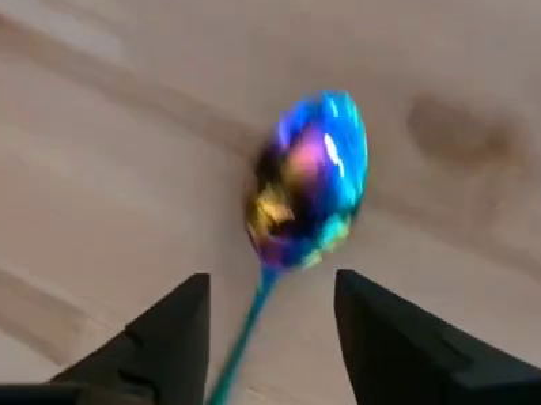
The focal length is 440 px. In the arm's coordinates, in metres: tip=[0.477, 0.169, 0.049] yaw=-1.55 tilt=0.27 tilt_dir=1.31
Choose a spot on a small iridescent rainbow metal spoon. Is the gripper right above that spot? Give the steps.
Small iridescent rainbow metal spoon: pixel (303, 199)
Going straight down, the gripper lands at: (291, 248)
Error right in the image: about 0.003 m
Error up in the image: about 0.016 m
Image right, in the arm's axes = (cos(yaw), sin(yaw)) = (cos(-1.55), sin(-1.55)) = (0.021, -1.000)
Image up, in the arm's axes = (-sin(yaw), cos(yaw)) = (1.000, 0.021)
Move = error right * image right + error up * image up = 0.003 * (0.021, -1.000) + 0.016 * (1.000, 0.021) = (0.016, -0.003) m
Target = tip + move = (0.477, 0.169) + (0.016, -0.003) = (0.493, 0.166) m
Length of the move = sqrt(0.016^2 + (-0.003)^2) = 0.016 m
Lined up (within 0.02 m)? 0.016 < 0.02, so yes
